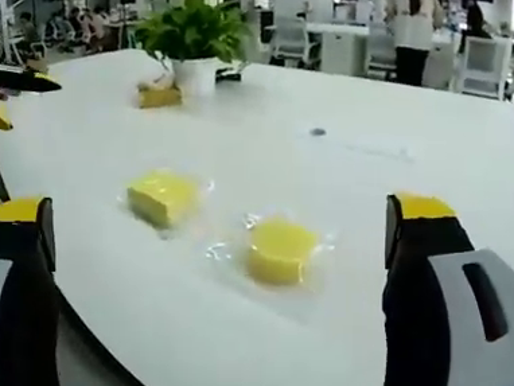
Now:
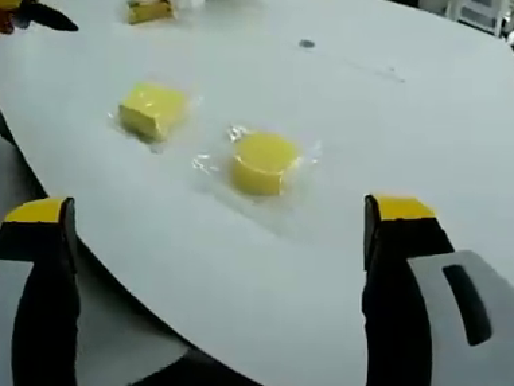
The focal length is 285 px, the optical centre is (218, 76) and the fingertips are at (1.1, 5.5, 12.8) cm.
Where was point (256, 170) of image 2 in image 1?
[274, 258]
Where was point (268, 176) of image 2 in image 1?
[287, 264]
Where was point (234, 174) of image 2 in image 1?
[251, 263]
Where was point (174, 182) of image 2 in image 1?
[185, 270]
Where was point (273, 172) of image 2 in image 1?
[292, 260]
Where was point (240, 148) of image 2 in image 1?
[255, 236]
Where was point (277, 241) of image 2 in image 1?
[296, 327]
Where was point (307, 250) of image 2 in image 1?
[329, 334]
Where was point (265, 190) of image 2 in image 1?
[284, 278]
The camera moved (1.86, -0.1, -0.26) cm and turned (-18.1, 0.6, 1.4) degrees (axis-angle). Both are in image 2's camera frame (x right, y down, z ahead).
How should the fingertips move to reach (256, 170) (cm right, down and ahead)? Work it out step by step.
Match in image 1: (274, 258)
Lens distortion: too large to triangulate
Estimated depth ≈ 31.0 cm
Right of the camera ≈ 4.3 cm
Down from the camera ≈ 10.7 cm
From the fingertips = (right, down, depth) - fingertips = (4.3, 10.7, 31.0) - (1.1, 5.5, 12.8) = (3.2, 5.2, 18.2) cm
Between the fingers? no
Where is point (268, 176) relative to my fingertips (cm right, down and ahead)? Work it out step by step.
Match in image 1: (287, 264)
Lens distortion: too large to triangulate
Estimated depth ≈ 30.6 cm
Right of the camera ≈ 5.6 cm
Down from the camera ≈ 11.4 cm
From the fingertips = (right, down, depth) - fingertips = (5.6, 11.4, 30.6) - (1.1, 5.5, 12.8) = (4.5, 5.9, 17.8) cm
Between the fingers? no
